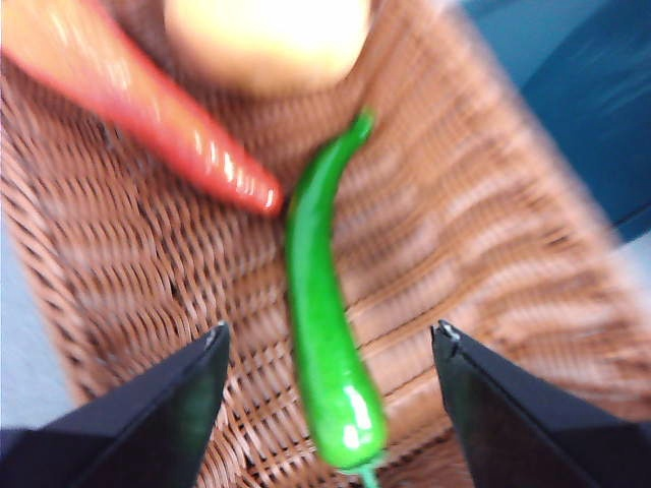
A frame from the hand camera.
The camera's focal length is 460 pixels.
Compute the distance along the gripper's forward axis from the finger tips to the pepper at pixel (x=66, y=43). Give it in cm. 8.3
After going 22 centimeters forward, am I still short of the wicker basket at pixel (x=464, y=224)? no
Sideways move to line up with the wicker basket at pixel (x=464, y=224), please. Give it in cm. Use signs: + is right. +6.1
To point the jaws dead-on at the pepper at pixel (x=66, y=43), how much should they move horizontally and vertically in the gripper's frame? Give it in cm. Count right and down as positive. (-10.5, -8.2)
